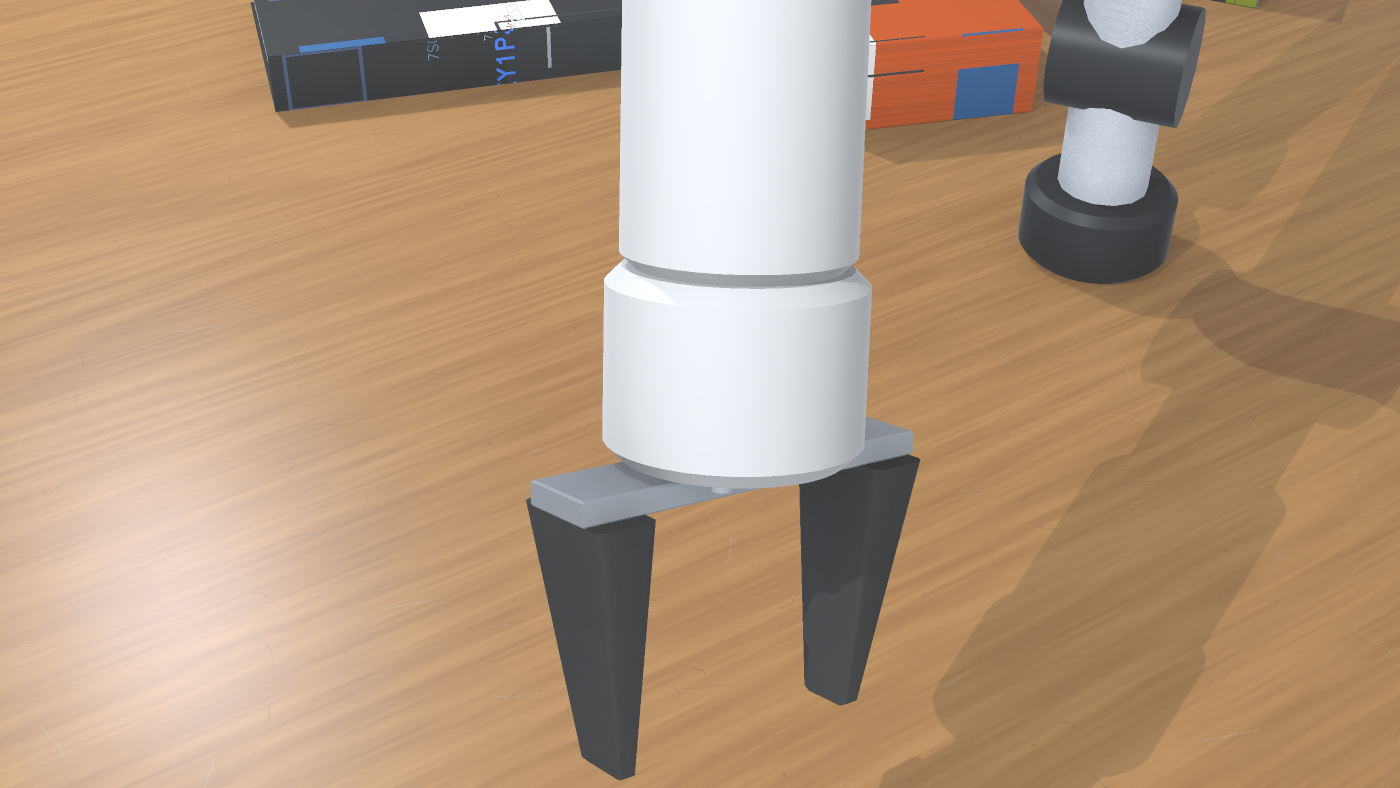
Check if point (318, 35) is closer to camera than point (809, 546). Answer: No.
Check if point (621, 316) is closer to camera than point (1181, 203). Answer: Yes.
Check if point (854, 669) is closer to camera than the book located at (427, 45). Answer: Yes.
depth from camera for point (599, 61)
Answer in cm. Answer: Around 97.8 cm.
Distance, point (1181, 203) to the book located at (427, 45) in cm? Answer: Around 39.1 cm.
What is the direct line distance between point (621, 316) and point (430, 67) in cm? Answer: Around 59.6 cm.
What depth does the camera see point (430, 67) at in cm? Answer: Around 95.1 cm.
